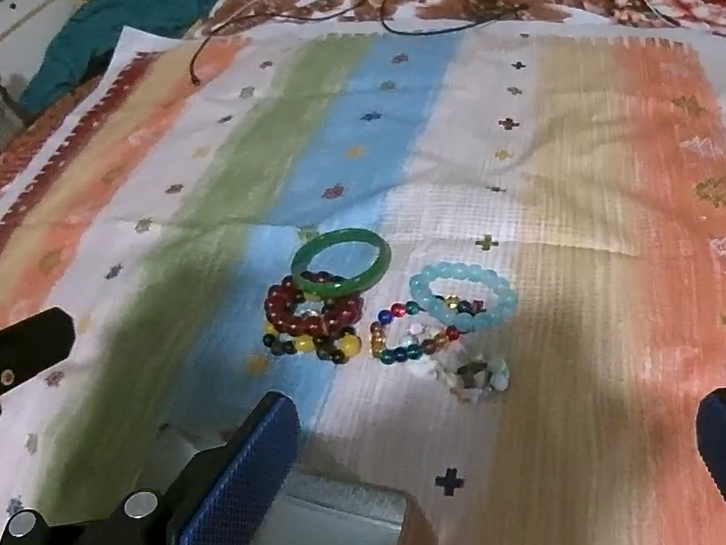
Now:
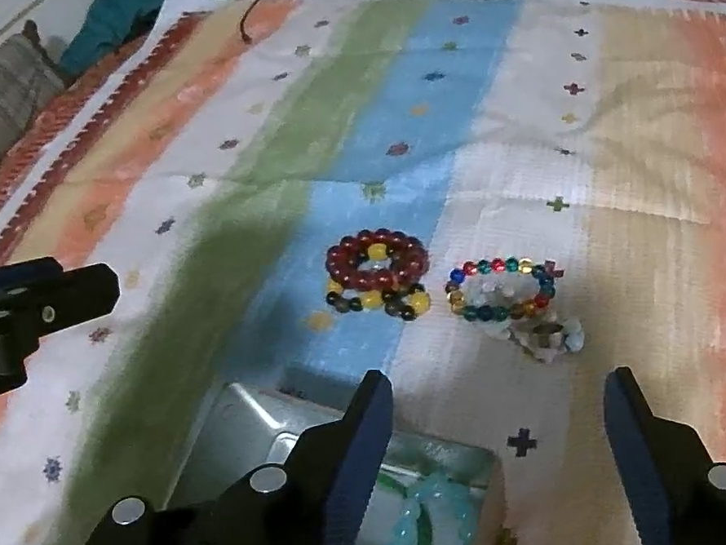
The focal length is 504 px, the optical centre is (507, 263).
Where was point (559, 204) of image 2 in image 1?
[487, 242]
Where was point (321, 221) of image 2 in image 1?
[258, 265]
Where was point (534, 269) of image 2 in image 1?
[461, 308]
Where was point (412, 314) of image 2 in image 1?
[342, 357]
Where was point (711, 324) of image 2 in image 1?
[641, 357]
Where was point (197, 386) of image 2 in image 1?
[143, 428]
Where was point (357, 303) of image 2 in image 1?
[291, 347]
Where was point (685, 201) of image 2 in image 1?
[615, 233]
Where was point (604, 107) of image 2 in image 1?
[538, 141]
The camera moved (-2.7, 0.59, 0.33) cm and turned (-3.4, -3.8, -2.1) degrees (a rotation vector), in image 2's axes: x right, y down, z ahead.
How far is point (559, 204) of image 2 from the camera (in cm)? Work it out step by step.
Same point in image 1: (487, 242)
Lens distortion: small
Without the rotation = (487, 242) rotated by (3.4, 3.8, 2.1) degrees = (522, 212)
Shift in x = 522 − 559 = -37 px
Pixels from centre = 522 − 507 = 15 px
Depth = (focal length × move right − pixels from centre × move ahead) / shift = (504 × (-2.7) − 15 × 0.33) / (-37) = (-1360.8 − 4.95) / (-37) = -1365.75 / (-37) = 36.9 cm
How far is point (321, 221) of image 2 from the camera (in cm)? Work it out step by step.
Same point in image 1: (258, 265)
Lens distortion: too large to triangulate
Estimated depth ≈ 36.8 cm
